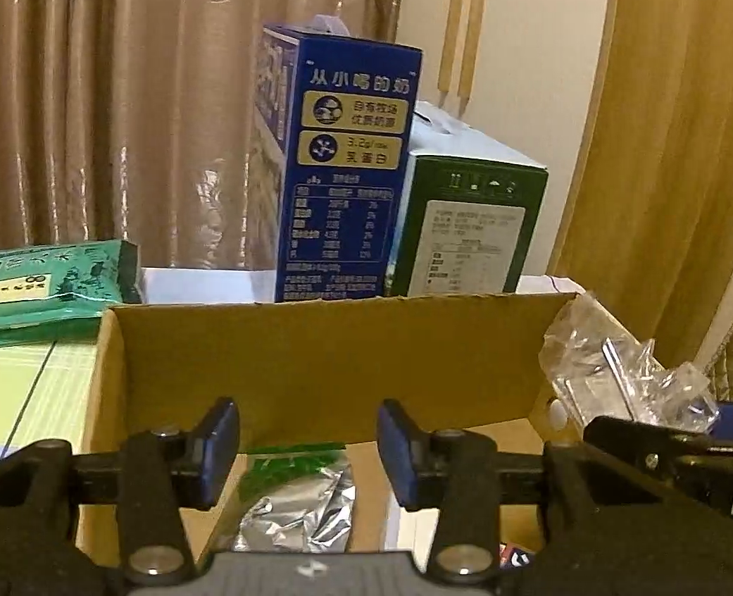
[request] Can you estimate how far the green packet near (34, 290) is from the point at (157, 120) (mm)? A rough figure will do.
[reply] About 942 mm.
[request] Is the blue milk carton near (336, 199) more remote from the camera than the open cardboard box near (315, 354)?
[reply] Yes.
[request] Depth-wise, which is further back, the point at (34, 184) or the green carton near (470, 227)?
[reply] The point at (34, 184).
[request] Of the point at (601, 179) and the green packet near (34, 290), is the latter farther from the camera?
[reply] No.
[request] How far is the point at (157, 120) beyond the point at (657, 333) as seen from the camera (mm)? A rough figure will do.
[reply] About 331 mm.
[request] How much is the distance from the open cardboard box near (315, 354) to the blue milk carton near (336, 199) (mm)? A rough figure will do.
[reply] About 124 mm.
[request] How much distance separates the camera from the point at (136, 392) (mm)? A rough figure will do.
[reply] About 295 mm.
